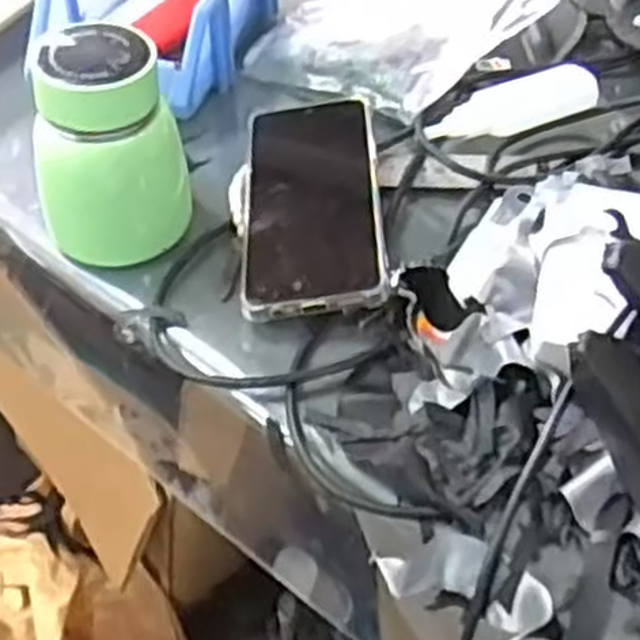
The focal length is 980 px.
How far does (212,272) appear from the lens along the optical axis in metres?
0.558

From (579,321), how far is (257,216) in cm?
18.4

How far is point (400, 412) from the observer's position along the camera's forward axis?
48.5 centimetres

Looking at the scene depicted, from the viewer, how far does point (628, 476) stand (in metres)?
0.443

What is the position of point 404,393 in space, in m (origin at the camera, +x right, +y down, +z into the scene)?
(0.042, 0.036, 0.495)

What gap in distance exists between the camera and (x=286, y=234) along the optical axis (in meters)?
0.541

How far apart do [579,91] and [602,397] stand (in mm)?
254

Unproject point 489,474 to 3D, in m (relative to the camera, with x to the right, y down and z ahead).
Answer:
(0.078, 0.070, 0.462)

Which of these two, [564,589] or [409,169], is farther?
[409,169]

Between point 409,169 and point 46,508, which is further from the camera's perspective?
point 46,508

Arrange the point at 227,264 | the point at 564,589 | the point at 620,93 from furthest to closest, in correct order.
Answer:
the point at 620,93
the point at 227,264
the point at 564,589

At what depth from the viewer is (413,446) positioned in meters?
0.468

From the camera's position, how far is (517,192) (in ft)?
1.853

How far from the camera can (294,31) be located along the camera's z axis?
2.140ft

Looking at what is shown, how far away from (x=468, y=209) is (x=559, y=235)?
65 mm

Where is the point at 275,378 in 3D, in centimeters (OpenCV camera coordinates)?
(-2.3, 2.9, 50.2)

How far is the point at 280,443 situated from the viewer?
19.14 inches

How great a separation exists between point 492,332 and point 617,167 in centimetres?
15.6

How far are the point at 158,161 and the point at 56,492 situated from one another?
543mm

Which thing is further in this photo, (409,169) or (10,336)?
(10,336)

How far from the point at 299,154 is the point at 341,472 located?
7.72 inches

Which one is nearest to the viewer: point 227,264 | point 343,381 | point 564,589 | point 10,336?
point 564,589

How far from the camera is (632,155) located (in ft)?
1.884
